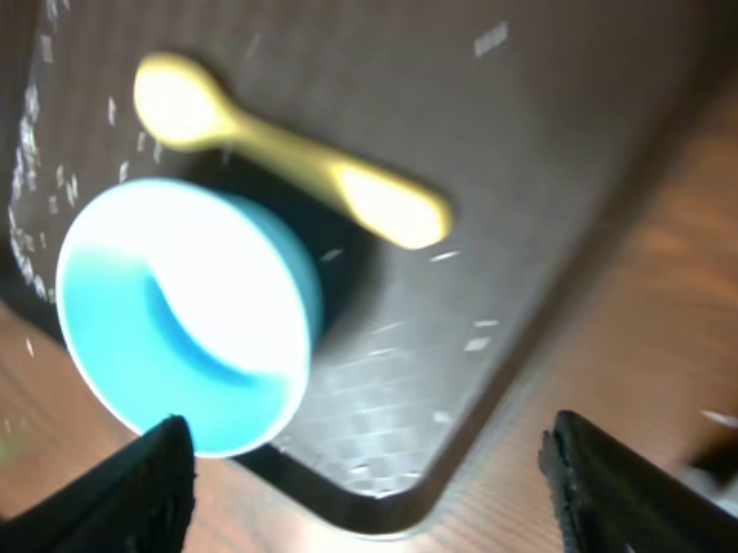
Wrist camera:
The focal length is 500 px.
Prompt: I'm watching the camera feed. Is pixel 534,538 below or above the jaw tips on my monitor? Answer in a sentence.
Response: Pixel 534,538 appears below the jaw tips in the picture.

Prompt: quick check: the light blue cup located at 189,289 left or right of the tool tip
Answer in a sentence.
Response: Relative to the gripper, the light blue cup located at 189,289 is on the left.

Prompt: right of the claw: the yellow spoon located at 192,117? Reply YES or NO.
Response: NO

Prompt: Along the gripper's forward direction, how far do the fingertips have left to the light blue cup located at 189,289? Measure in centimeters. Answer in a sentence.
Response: The axial distance from the jaws to the light blue cup located at 189,289 is 15.3 cm.

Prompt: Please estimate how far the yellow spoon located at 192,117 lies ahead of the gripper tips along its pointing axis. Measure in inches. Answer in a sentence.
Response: The gripper's remaining advance to be level with the yellow spoon located at 192,117 is 6.5 in.

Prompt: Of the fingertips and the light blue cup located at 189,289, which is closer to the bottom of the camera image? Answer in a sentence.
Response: The fingertips are nearer the bottom of the camera image than the light blue cup located at 189,289.

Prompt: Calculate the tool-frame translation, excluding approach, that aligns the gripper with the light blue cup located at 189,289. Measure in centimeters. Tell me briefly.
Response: The gripper should go 8.7 cm left and 4.0 cm down.

